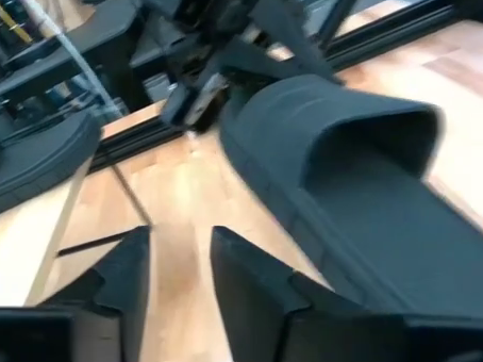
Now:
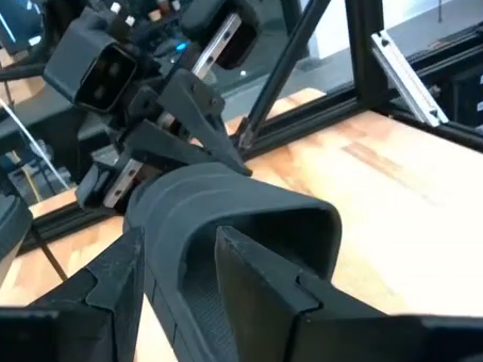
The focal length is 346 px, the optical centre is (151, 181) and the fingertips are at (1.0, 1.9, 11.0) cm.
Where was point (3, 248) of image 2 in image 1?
[80, 158]
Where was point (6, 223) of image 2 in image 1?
[82, 133]
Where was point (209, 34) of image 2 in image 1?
out of view
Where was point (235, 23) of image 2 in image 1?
out of view
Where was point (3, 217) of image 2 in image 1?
[79, 128]
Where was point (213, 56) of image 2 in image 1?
out of view
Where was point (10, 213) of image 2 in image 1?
[84, 125]
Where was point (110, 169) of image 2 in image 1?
[190, 88]
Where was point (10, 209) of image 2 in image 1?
[84, 121]
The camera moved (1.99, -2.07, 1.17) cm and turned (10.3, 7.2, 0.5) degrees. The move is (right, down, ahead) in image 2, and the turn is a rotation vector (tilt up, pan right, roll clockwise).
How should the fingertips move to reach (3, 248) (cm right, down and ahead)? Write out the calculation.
In image 1: (80, 158)
Lens distortion: small
Corrected for the turn = (80, 158) rotated by (-10.3, -7.2, -0.5) degrees = (33, 222)
Shift in x = 33 - 3 = 30 px
Pixels from centre = 33 - 151 = -118 px
Depth = (focal length * move right - pixels from centre * move ahead) / shift = (346 * 1.99 - (-118) * 1.17) / 30 = (688.54 - (-138.06)) / 30 = 826.6 / 30 = 27.6 cm
Right of the camera = (x - centre x) * depth / focal length = (3 - 151) * 27.6 / 346 = -11.8 cm
Down from the camera = (y - centre y) * depth / focal length = (248 - 181) * 27.6 / 346 = 5.3 cm
Offset = (right, down, depth) - fingertips = (-11.8, 5.3, 27.6) - (1.0, 1.9, 11.0) = (-12.8, 3.4, 16.6) cm
Between the fingers? no
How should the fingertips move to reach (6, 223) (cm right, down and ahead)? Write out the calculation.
In image 1: (82, 133)
Lens distortion: small
Corrected for the turn = (82, 133) rotated by (-10.3, -7.2, -0.5) degrees = (36, 196)
Shift in x = 36 - 6 = 30 px
Pixels from centre = 36 - 151 = -115 px
Depth = (focal length * move right - pixels from centre * move ahead) / shift = (346 * 1.99 - (-115) * 1.17) / 30 = (688.54 - (-134.55)) / 30 = 823.09 / 30 = 27.4 cm
Right of the camera = (x - centre x) * depth / focal length = (6 - 151) * 27.4 / 346 = -11.5 cm
Down from the camera = (y - centre y) * depth / focal length = (223 - 181) * 27.4 / 346 = 3.3 cm
Offset = (right, down, depth) - fingertips = (-11.5, 3.3, 27.4) - (1.0, 1.9, 11.0) = (-12.5, 1.4, 16.4) cm
Between the fingers? no
